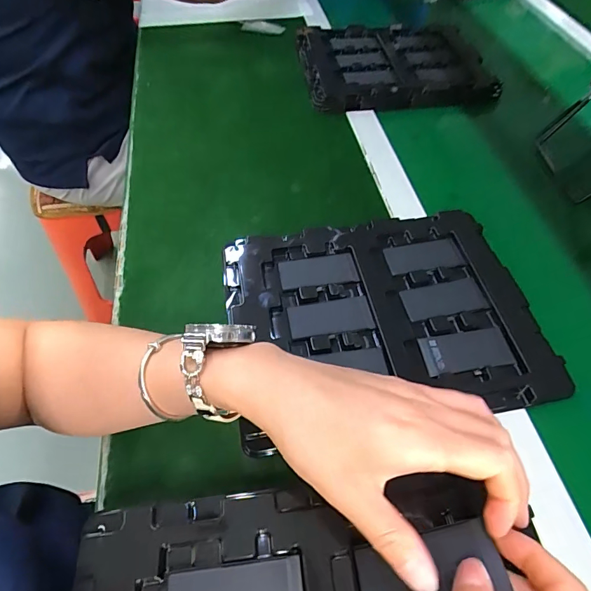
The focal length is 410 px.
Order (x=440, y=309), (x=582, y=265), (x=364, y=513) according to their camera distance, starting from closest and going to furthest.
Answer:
(x=364, y=513), (x=440, y=309), (x=582, y=265)

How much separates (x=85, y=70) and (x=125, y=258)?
440 mm

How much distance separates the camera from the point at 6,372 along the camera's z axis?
0.943ft

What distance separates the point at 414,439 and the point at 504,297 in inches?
9.71

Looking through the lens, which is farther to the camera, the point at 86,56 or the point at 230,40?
the point at 230,40

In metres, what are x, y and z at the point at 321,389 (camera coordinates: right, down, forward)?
(0.014, 0.050, 0.221)

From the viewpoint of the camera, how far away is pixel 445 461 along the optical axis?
0.659ft

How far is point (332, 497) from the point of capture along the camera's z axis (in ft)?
0.69

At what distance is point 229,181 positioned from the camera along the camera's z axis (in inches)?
19.54

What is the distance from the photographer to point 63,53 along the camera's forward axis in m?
0.65

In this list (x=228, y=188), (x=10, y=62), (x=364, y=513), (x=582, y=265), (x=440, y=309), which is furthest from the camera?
(x=10, y=62)

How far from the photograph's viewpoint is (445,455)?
0.20 metres

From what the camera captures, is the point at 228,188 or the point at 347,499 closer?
the point at 347,499

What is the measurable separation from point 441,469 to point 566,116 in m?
0.51

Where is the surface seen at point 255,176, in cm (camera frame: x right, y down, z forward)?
(-4.9, -14.3, 49.8)

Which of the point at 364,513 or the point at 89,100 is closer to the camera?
the point at 364,513

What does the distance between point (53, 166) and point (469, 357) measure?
78.2 cm

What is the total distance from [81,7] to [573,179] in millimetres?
751

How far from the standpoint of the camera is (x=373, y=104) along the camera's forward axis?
58.7cm

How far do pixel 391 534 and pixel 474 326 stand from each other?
232mm

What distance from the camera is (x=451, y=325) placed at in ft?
1.25

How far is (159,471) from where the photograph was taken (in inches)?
12.18

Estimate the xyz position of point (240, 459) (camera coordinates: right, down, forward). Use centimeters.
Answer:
(-4.2, 12.7, 31.8)
